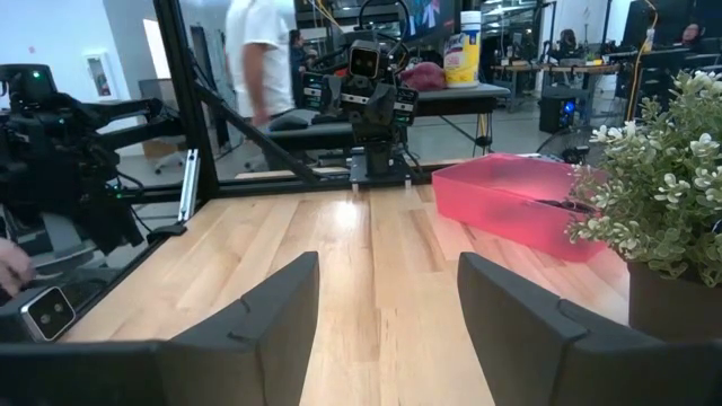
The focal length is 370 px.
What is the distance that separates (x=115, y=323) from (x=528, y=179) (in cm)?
64.6

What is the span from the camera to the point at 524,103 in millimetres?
4773

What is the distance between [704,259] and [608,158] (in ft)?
0.298

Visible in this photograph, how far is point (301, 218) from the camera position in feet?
2.078

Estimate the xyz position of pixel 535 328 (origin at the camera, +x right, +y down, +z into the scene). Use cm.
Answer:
(3.4, 2.3, 6.9)

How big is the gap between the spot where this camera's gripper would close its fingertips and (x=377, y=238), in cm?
43.3

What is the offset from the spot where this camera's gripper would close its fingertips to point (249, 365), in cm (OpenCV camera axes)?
(-2.6, 0.5, -5.5)

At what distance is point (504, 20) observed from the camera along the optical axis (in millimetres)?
4388

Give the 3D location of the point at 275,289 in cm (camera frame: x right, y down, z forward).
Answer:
(-1.8, 1.8, 7.9)

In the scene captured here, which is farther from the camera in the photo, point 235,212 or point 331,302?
point 235,212

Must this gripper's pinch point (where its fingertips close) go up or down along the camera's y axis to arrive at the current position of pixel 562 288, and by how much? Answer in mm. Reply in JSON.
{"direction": "down", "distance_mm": 71}

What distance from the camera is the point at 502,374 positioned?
0.267ft

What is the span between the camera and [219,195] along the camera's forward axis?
2.515 feet

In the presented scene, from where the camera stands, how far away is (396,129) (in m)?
0.712

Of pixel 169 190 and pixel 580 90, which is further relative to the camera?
pixel 580 90

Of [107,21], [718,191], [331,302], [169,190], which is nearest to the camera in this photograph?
[718,191]

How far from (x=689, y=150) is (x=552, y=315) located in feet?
0.840

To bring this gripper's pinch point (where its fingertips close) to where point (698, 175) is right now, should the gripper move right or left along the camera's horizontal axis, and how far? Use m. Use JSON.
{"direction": "right", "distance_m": 0.187}

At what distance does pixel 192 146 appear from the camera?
722 mm

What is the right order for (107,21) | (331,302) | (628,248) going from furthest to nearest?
1. (107,21)
2. (331,302)
3. (628,248)

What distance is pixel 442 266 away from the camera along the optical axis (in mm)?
454

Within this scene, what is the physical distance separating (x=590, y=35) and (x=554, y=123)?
1093mm

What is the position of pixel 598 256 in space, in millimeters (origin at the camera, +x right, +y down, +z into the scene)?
(296, 62, 445)

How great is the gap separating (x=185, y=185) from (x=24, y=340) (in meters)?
0.390

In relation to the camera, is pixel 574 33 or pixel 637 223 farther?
pixel 574 33

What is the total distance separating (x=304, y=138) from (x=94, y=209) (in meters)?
0.546

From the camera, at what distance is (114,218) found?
29.52 inches
